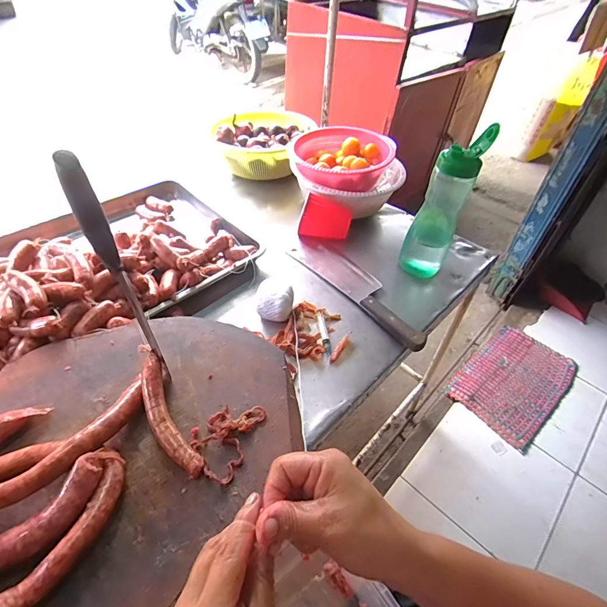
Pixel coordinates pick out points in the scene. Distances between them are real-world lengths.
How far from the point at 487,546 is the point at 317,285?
88.9 cm

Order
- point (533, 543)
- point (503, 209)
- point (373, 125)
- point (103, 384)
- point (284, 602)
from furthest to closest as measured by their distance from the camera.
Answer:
point (503, 209) → point (373, 125) → point (533, 543) → point (103, 384) → point (284, 602)

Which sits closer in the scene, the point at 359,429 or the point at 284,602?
the point at 284,602

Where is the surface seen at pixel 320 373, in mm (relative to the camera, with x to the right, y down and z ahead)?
(28, 115, 618)

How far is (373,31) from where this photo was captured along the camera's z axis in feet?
4.499

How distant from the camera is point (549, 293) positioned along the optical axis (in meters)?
1.717

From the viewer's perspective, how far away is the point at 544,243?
5.114 ft

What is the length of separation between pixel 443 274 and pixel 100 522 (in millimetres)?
706

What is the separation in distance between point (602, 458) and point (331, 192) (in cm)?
124.9

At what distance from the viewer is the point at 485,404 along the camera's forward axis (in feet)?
4.370

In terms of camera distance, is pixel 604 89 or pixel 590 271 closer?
pixel 604 89

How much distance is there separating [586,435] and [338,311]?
1.139m

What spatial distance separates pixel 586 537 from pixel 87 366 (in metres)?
1.347

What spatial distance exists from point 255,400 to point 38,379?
0.279 metres

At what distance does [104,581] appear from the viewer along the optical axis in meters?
0.338

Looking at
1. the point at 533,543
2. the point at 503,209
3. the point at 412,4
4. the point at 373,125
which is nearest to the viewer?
the point at 533,543

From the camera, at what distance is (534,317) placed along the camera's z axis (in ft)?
5.408

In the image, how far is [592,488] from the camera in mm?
1164

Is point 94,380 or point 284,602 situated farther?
point 94,380

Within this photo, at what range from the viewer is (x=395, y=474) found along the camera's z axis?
3.829 feet

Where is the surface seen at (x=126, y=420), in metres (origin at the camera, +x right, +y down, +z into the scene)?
(-0.200, 0.132, 0.427)

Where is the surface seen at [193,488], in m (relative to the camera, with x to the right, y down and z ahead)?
(-0.116, 0.195, 0.396)

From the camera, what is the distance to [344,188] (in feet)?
2.761
